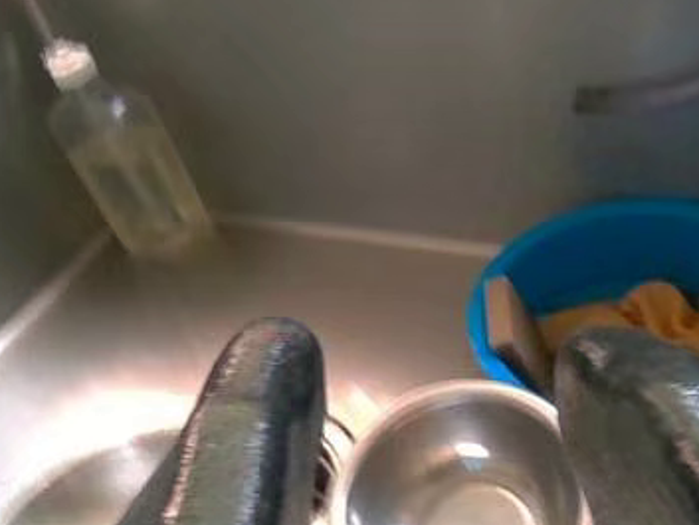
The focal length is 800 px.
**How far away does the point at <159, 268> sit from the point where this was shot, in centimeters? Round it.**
That's 60 centimeters.

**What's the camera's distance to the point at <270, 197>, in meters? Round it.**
About 0.59 meters.

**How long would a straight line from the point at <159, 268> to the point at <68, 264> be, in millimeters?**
roughly 69 millimeters

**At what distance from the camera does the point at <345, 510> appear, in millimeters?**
It's 365 millimeters away.

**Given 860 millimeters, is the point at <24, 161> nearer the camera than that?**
yes

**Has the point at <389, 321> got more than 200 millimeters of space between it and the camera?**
yes

